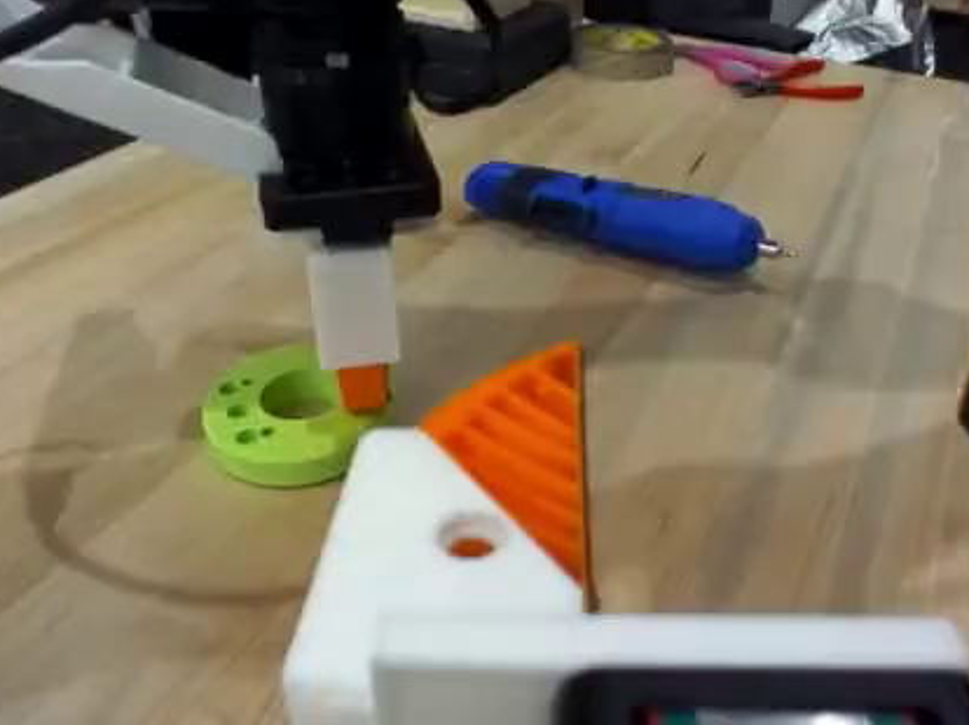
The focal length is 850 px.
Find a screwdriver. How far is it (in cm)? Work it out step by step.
Position in the image: (619, 216)
Opposite edges: (463, 187), (782, 251)
Size in the image = √((782 − 463)² + (251 − 187)²) = 325 px
True size ≈ 21.9 cm
Depth = focal length × true size ÷ size in the image = 850 × 21.9 ÷ 325 = 57.3 cm
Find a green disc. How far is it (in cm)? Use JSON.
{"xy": [284, 415], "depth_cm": 42.0}
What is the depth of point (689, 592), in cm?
34.4
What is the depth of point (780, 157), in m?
0.710
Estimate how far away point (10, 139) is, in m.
2.712
